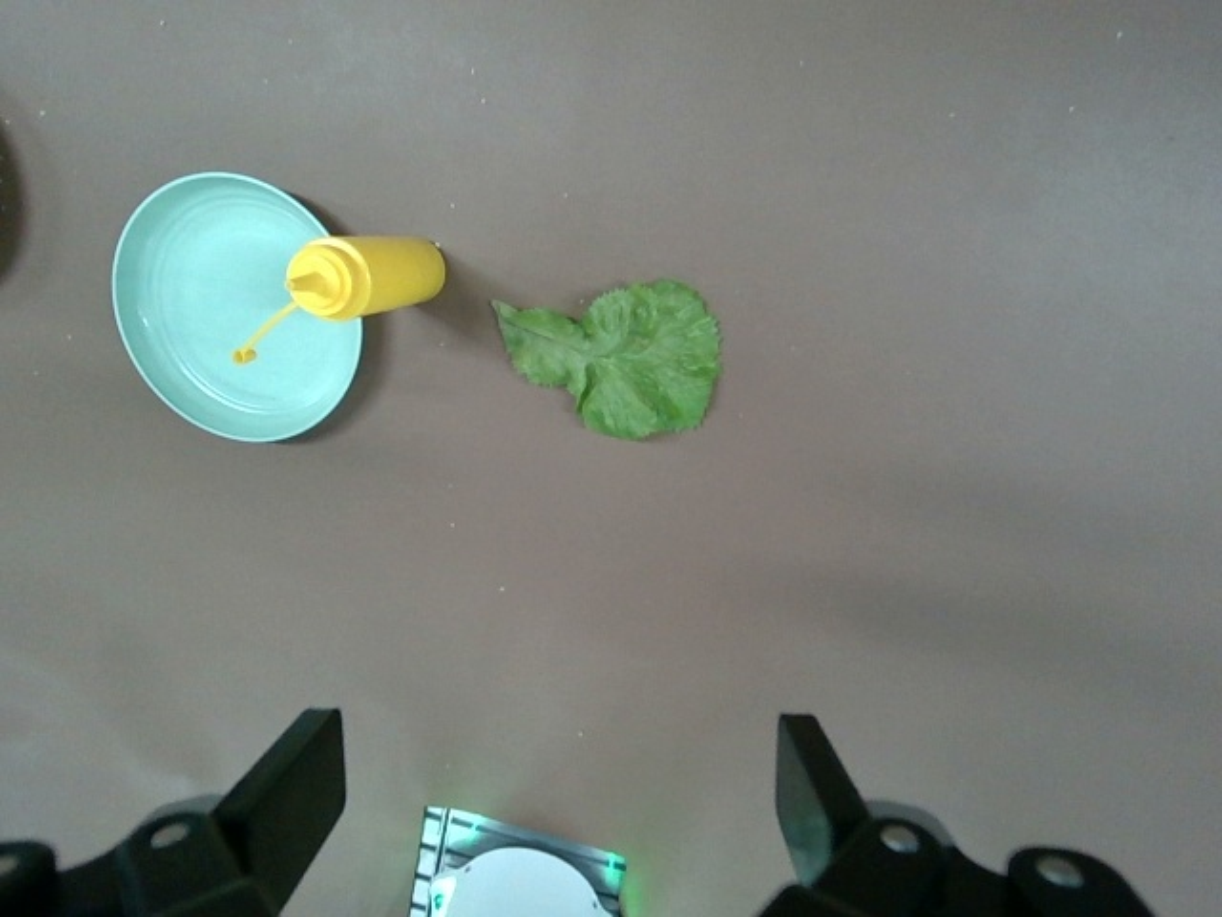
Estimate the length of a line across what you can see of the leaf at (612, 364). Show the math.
Physical size ~ 14.5 cm
Edge pixels: (523, 376), (718, 350)
Size in the image = sqrt((718 - 523)**2 + (376 - 350)**2) = 197 px
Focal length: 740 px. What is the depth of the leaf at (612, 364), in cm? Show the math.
Depth = focal length * physical size / size in the image = 740 * 14.5 / 197 = 54.5 cm
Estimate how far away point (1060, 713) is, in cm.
58.2
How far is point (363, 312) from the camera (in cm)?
42.9
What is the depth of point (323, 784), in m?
0.141
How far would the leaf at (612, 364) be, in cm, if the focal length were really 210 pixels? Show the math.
Depth = focal length * physical size / size in the image = 210 * 14.5 / 197 = 15.5 cm
